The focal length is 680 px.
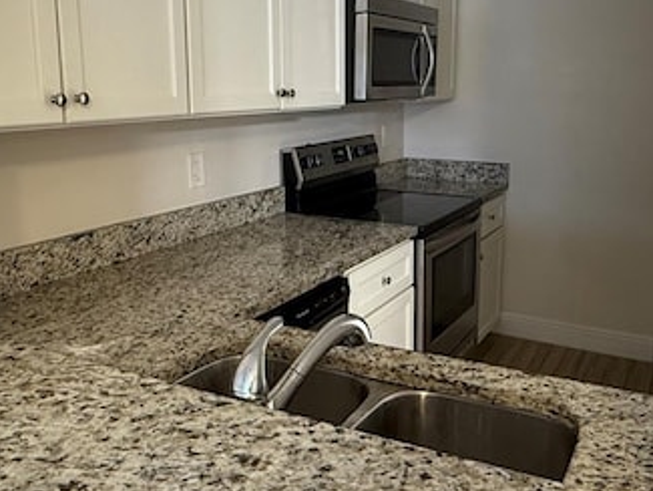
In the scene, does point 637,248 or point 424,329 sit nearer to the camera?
point 424,329

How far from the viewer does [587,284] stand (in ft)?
11.8

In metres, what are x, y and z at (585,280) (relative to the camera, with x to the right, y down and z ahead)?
(1.39, 0.19, 3.60)

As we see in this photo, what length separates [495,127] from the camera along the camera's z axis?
3648mm

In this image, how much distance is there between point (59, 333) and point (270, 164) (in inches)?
54.2

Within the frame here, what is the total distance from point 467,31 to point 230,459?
330 centimetres

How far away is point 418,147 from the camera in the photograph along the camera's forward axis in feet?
12.7

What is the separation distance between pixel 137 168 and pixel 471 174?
2143 mm

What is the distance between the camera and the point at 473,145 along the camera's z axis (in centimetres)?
373

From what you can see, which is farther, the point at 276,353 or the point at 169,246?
the point at 169,246

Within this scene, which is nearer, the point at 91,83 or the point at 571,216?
the point at 91,83

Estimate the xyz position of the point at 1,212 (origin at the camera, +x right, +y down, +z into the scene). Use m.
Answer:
(-0.81, -0.09, 1.75)

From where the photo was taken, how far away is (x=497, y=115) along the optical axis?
3626mm

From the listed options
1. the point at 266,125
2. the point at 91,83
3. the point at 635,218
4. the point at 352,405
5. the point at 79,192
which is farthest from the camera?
the point at 635,218

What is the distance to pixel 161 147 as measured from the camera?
86.9 inches

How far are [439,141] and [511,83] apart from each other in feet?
1.70

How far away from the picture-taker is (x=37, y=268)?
6.03 feet

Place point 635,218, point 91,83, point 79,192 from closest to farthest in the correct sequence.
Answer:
point 91,83
point 79,192
point 635,218

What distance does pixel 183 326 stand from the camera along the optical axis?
1.41 m

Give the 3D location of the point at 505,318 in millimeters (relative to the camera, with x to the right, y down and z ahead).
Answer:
(1022, 415, 3855)

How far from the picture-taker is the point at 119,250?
207 cm

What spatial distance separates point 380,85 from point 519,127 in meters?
1.21

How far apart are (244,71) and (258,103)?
117mm
